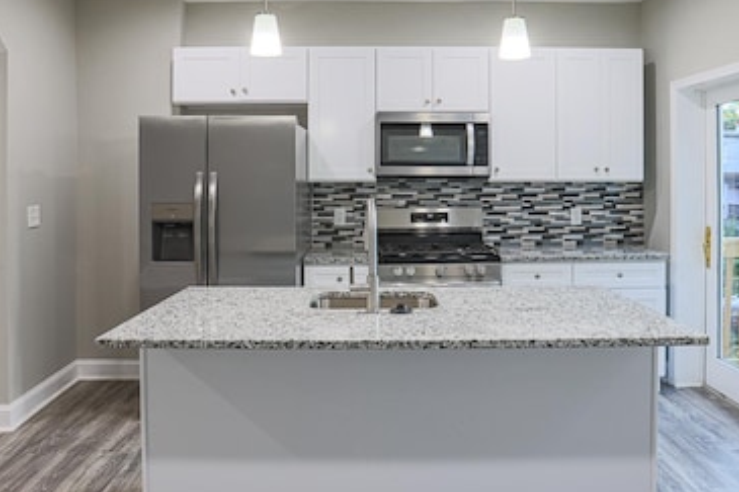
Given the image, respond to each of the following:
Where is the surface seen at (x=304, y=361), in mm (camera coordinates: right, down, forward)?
(-224, 398, 2230)

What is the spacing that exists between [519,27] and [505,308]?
112 centimetres

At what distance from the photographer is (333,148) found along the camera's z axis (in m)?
4.22

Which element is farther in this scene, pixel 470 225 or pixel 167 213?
pixel 470 225

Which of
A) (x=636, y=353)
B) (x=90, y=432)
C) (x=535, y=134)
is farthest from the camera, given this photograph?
(x=535, y=134)

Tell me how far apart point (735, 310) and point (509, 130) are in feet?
5.86

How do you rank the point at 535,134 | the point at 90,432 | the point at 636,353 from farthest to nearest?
the point at 535,134 > the point at 90,432 > the point at 636,353

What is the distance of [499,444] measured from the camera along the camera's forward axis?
2242mm

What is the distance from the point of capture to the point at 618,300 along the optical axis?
8.13 ft

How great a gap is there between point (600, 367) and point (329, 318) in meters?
0.96

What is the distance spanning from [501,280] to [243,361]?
84.9 inches

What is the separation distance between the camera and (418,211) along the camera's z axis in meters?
4.46

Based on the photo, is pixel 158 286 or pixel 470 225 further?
pixel 470 225

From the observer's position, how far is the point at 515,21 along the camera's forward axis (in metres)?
2.46

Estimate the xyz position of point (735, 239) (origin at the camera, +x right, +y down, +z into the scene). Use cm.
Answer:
(222, -4, 377)

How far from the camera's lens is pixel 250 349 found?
202 centimetres

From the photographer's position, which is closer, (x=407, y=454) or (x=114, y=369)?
(x=407, y=454)

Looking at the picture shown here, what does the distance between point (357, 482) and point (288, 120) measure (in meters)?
2.19

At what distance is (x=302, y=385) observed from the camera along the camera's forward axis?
2243mm

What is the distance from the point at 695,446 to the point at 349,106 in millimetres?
2819

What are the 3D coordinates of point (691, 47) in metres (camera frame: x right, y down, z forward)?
(2.00, -1.24, 3.80)

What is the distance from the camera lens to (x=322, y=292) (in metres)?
2.74

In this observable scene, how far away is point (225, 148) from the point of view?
3729 mm
